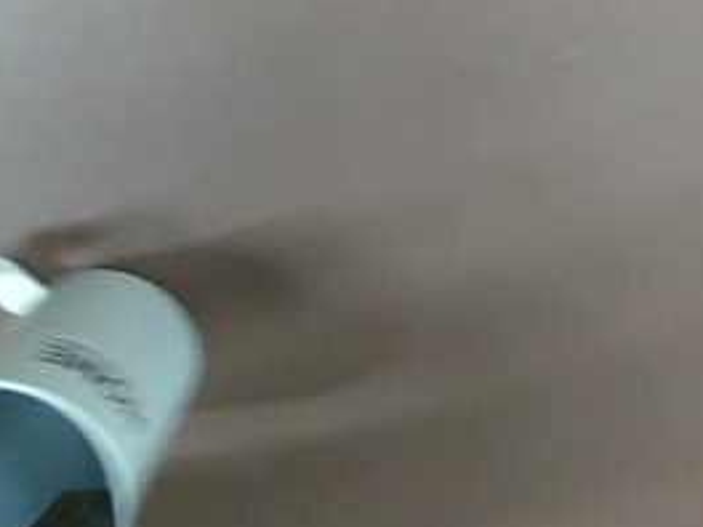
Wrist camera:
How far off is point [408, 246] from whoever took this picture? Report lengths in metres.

0.443 m from the camera.

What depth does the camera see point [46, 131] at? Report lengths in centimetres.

Approximately 44.7 cm.

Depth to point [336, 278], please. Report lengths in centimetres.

About 45.5 cm from the camera.

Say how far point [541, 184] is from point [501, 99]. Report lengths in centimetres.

Roughly 4.0 cm.

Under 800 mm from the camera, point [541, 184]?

Yep.

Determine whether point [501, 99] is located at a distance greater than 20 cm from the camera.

Yep.

